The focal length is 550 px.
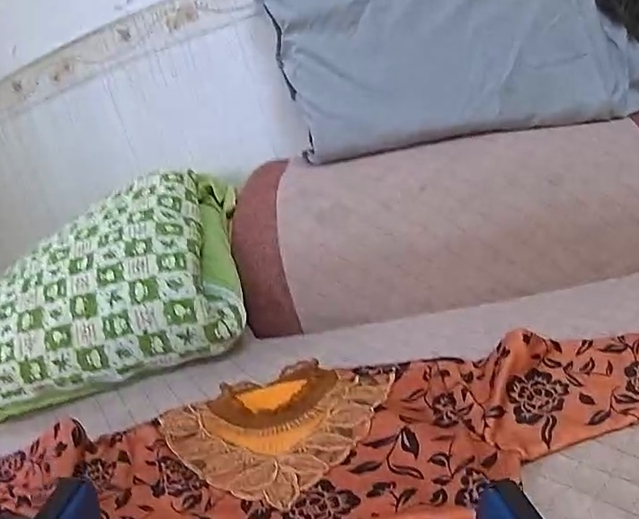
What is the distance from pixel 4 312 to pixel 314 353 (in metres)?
0.495

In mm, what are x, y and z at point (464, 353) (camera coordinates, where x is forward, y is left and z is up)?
(674, -184, -115)

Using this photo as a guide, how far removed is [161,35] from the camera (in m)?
1.032

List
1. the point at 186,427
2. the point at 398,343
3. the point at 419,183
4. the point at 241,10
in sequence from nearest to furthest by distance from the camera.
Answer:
the point at 186,427, the point at 398,343, the point at 419,183, the point at 241,10

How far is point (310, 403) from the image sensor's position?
627mm

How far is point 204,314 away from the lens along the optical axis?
75.9cm

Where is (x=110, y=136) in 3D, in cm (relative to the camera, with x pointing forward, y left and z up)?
(112.1, 44.6, 27.6)

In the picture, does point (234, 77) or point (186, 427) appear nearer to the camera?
point (186, 427)

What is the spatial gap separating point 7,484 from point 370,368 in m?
0.496

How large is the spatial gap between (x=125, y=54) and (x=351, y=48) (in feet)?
1.599

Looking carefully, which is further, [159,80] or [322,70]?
[159,80]

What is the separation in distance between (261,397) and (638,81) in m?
0.846

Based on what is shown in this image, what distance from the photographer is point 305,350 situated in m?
0.779

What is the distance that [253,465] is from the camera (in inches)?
21.84

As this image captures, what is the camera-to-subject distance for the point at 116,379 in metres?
0.762

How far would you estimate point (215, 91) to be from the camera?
106.0 cm

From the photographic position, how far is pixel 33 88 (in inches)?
43.04

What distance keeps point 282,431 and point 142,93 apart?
31.40 inches

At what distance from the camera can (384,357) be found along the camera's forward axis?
710 mm

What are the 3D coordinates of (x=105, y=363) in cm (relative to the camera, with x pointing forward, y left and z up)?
(74.6, 30.9, -14.6)

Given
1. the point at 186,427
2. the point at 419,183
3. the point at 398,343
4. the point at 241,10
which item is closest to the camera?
the point at 186,427

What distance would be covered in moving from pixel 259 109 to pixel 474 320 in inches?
23.46

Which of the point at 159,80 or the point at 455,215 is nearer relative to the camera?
the point at 455,215
